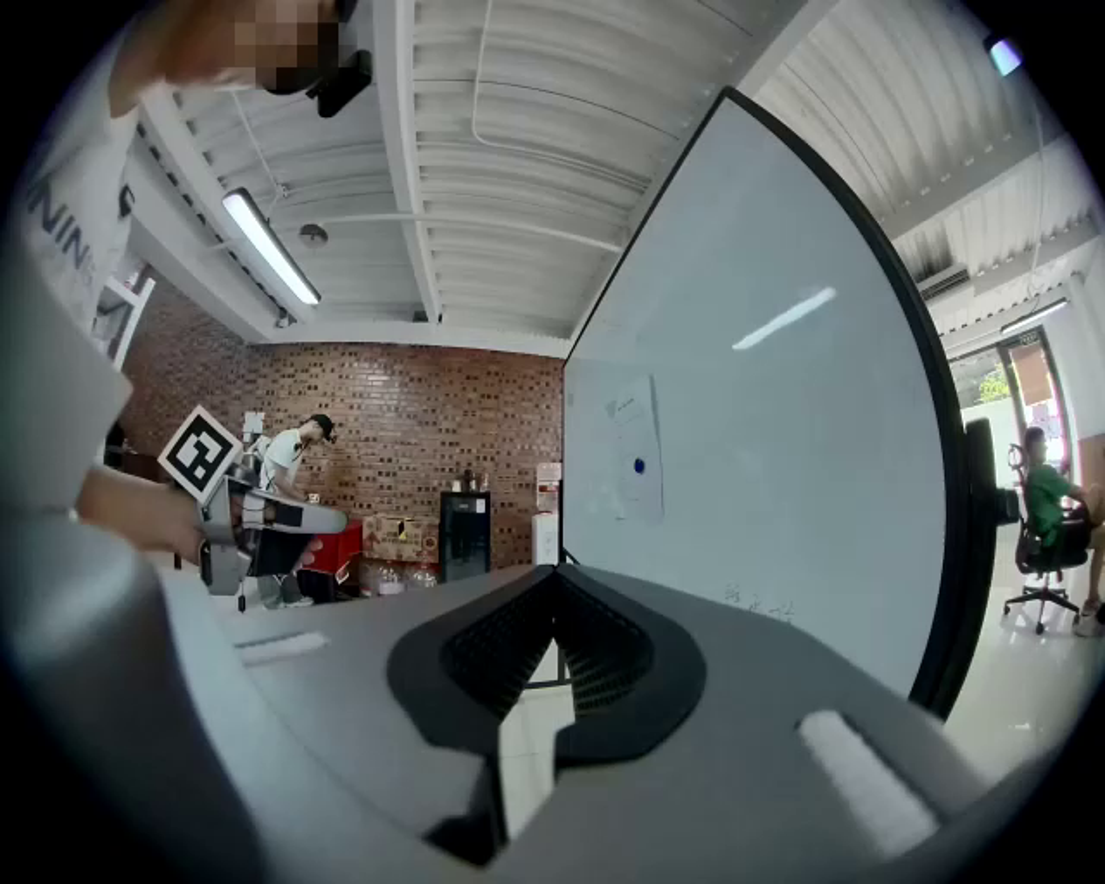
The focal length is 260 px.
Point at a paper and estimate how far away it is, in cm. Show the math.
Location: (639, 470)
Opposite edges: (630, 385), (642, 521)
Size in the image = √((642 − 630)² + (521 − 385)²) = 137 px
Physical size ≈ 28.5 cm
Depth = focal length × physical size / size in the image = 260 × 28.5 / 137 = 54.1 cm
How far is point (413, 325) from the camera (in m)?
2.19
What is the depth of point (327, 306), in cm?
196.9
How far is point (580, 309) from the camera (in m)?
2.24
